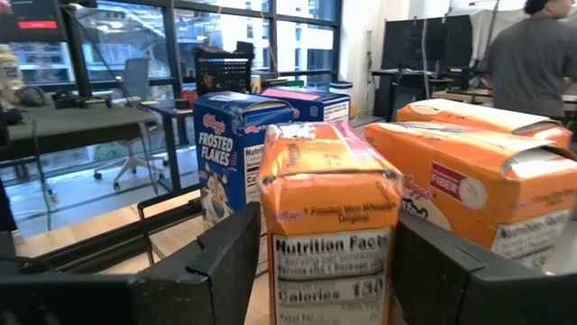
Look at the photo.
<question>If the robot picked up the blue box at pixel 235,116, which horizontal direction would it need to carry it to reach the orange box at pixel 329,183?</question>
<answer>right</answer>
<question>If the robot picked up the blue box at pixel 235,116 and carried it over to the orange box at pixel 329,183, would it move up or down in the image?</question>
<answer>down</answer>
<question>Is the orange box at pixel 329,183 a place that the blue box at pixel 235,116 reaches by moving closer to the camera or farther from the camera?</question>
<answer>closer</answer>
